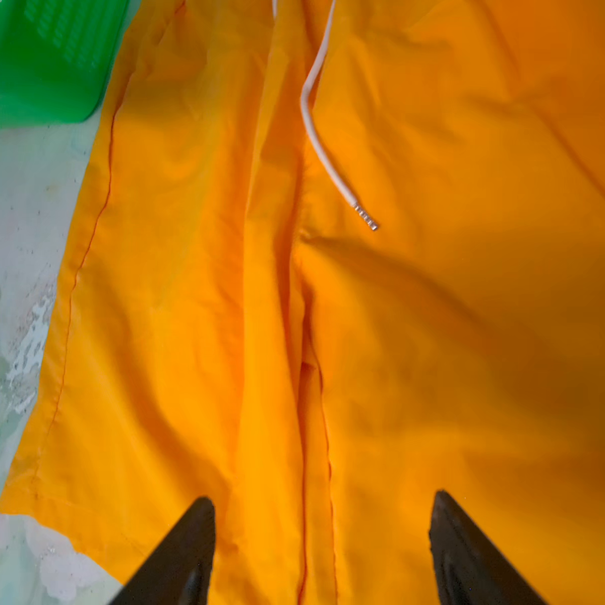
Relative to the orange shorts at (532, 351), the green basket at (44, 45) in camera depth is farther.
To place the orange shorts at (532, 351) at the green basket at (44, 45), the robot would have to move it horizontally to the left in the image.
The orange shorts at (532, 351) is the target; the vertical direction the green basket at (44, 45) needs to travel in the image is down.
